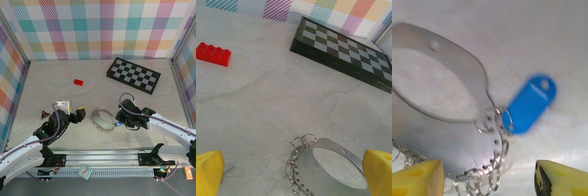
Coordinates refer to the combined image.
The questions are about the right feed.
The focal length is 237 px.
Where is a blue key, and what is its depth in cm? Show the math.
Position in the image: (531, 104)
Edge pixels: (505, 129), (552, 79)
Size in pixels = √((552 - 505)² + (129 - 79)²) = 69 px
Real size ≈ 5.2 cm
Distance from the camera = focal length · real size / size in pixels = 237 · 5.2 / 69 = 17.9 cm
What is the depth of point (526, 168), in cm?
18.0
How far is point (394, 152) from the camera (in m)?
0.238
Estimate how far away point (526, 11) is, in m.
0.159
